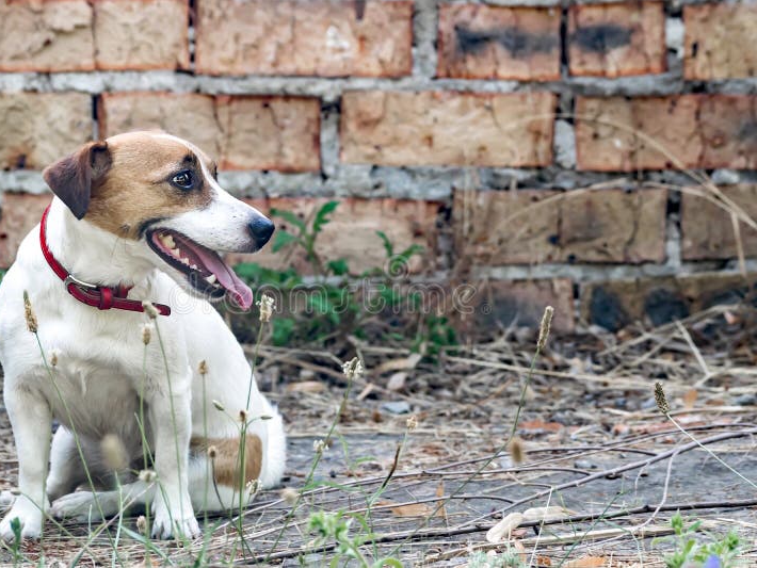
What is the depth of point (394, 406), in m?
5.609
